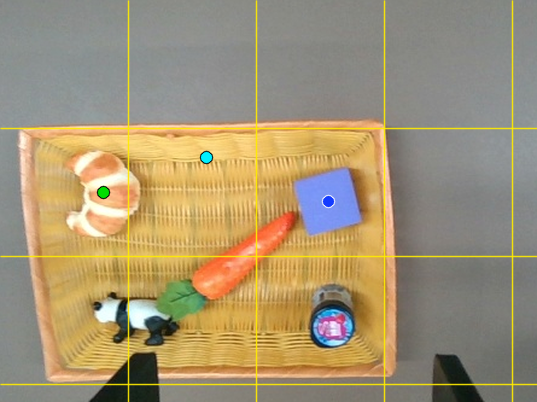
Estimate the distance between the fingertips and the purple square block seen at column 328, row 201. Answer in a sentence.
From the fingertips, the distance to the purple square block seen at column 328, row 201 comes to 34 cm.
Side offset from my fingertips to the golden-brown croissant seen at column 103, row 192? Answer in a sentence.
For the fingers to line up with the golden-brown croissant seen at column 103, row 192, the hand should shift 23 cm left.
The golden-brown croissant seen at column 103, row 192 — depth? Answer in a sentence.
In this image, the depth of the golden-brown croissant seen at column 103, row 192 is roughly 51 cm.
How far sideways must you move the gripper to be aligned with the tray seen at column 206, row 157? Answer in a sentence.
In the left-right direction, the tray seen at column 206, row 157 is displaced from the claw by 13 cm left.
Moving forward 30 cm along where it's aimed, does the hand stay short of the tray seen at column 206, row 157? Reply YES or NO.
YES.
